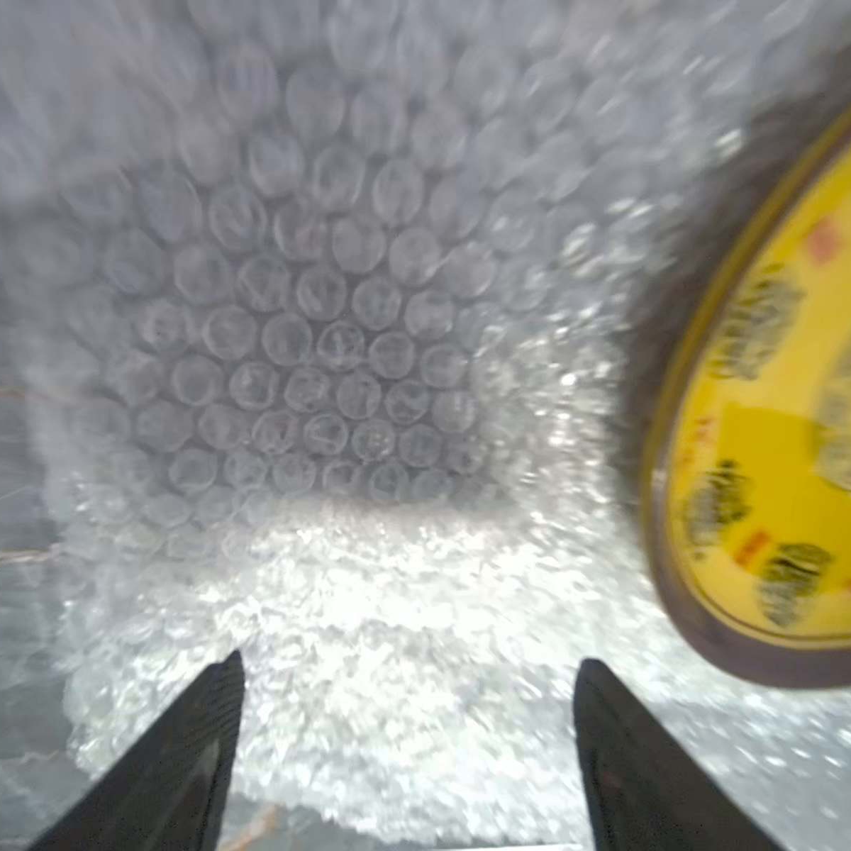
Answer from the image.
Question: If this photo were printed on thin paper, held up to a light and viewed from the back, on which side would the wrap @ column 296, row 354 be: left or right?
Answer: right

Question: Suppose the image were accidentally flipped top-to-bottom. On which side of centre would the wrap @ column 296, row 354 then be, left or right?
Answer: left

